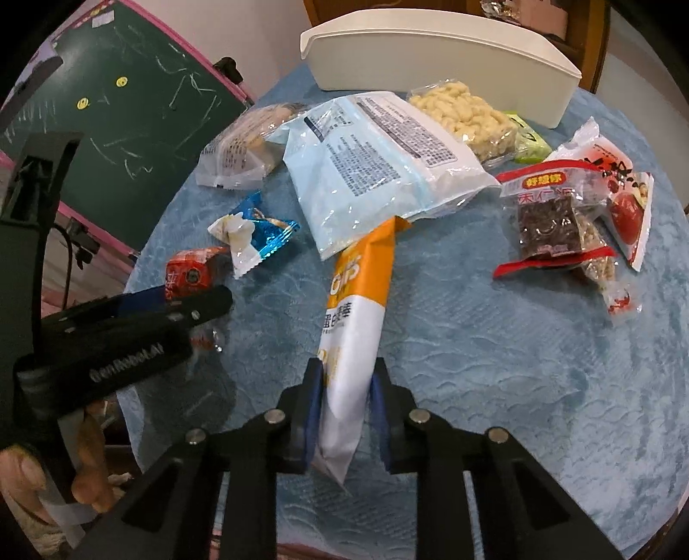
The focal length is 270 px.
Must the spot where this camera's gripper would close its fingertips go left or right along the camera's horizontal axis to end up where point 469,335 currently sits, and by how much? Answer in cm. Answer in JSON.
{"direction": "right", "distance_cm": 6.6}

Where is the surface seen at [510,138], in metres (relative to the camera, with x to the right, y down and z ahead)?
(0.129, -0.123, 0.147)

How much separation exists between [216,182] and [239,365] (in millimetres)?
160

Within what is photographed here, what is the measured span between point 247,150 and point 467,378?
21.9cm

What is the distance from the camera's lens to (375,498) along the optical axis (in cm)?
10.7

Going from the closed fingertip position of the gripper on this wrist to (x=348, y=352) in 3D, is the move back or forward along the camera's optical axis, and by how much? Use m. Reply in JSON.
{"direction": "back", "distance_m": 0.026}

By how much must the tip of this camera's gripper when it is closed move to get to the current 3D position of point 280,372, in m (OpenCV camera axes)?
(-0.038, 0.007, 0.014)

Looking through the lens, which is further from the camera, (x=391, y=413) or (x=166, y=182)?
(x=166, y=182)

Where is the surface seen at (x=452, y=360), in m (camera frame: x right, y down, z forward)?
(0.056, 0.033, 0.127)

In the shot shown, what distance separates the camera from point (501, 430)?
2.54 inches

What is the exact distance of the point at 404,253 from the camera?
0.154m

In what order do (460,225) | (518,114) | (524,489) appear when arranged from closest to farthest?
1. (524,489)
2. (460,225)
3. (518,114)

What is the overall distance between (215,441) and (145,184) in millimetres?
588

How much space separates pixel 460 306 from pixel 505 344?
1.34 inches

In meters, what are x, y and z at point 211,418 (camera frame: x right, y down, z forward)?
(-0.086, 0.078, 0.141)

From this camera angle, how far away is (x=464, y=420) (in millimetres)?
115

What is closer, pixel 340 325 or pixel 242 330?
pixel 340 325

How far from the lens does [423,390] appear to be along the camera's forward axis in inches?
4.94

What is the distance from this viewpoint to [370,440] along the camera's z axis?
12.1 centimetres

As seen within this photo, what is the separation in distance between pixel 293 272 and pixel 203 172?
15.8 cm

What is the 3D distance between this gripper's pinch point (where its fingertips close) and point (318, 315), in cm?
3.7

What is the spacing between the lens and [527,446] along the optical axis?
9.9 cm

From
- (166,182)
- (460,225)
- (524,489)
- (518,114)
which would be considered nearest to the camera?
(524,489)

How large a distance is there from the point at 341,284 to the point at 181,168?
576 millimetres

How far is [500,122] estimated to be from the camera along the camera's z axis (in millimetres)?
145

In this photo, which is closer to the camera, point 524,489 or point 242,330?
point 524,489

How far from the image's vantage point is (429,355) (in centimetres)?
13.1
